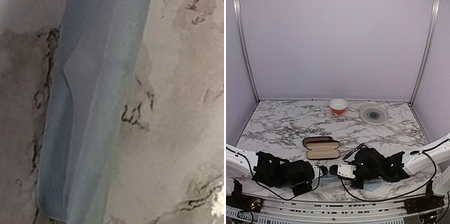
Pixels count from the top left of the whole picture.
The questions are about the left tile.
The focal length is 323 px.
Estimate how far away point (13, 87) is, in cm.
15.2
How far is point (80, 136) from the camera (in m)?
0.139
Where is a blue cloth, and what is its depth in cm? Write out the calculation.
Position in the image: (103, 80)
Opposite edges: (54, 62), (129, 78)
Apparent size = sqrt((129 - 54)^2 + (78 - 62)^2) = 77 px
Actual size: about 3.4 cm
Distance = focal length * actual size / apparent size = 323 * 3.4 / 77 = 14.3 cm
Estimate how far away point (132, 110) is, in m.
0.136
